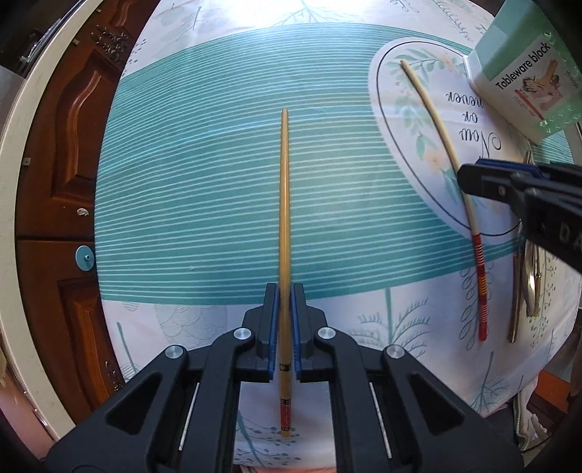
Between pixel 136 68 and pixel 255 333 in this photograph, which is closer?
pixel 255 333

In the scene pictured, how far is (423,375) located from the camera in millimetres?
48

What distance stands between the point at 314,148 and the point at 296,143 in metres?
0.01

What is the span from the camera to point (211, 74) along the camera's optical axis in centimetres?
14.1

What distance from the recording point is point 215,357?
0.200 ft

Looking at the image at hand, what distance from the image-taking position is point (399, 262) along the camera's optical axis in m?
0.12

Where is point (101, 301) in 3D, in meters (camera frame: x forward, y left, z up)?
(0.139, 0.164, -0.065)

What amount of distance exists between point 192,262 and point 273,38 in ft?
0.62

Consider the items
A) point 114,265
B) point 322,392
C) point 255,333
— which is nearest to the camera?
point 255,333

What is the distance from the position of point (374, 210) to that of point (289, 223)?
51 mm

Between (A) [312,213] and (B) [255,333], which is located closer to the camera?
(B) [255,333]

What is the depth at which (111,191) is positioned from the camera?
0.470ft

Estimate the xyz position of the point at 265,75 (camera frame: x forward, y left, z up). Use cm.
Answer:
(13.6, 1.5, 11.2)

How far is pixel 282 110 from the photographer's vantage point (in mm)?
132

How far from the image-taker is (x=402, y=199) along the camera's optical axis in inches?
4.82

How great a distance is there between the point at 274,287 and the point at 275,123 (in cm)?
10.0

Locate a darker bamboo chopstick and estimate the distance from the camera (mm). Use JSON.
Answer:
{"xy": [284, 200], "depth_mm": 128}

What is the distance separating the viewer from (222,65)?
0.14m
